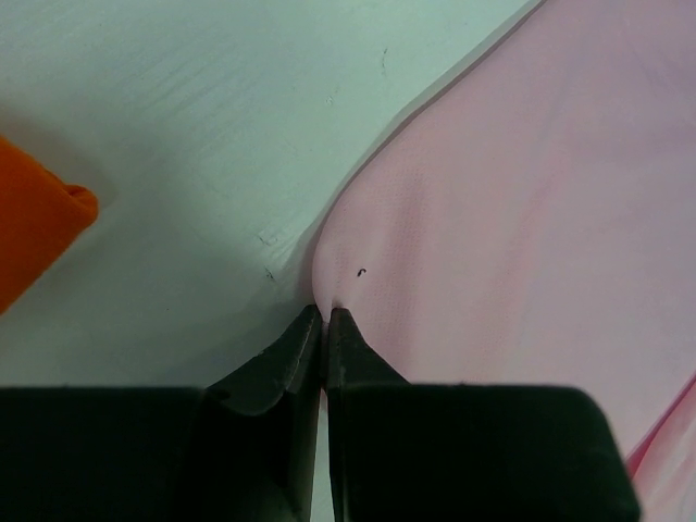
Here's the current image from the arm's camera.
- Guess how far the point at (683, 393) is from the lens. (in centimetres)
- 28.5 cm
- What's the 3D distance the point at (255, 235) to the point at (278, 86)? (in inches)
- 1.8 in
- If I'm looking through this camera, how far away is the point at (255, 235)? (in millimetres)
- 134 mm
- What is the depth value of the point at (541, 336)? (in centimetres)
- 20.4 cm
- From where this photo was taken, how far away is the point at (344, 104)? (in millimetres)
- 138 mm
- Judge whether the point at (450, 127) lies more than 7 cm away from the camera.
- yes
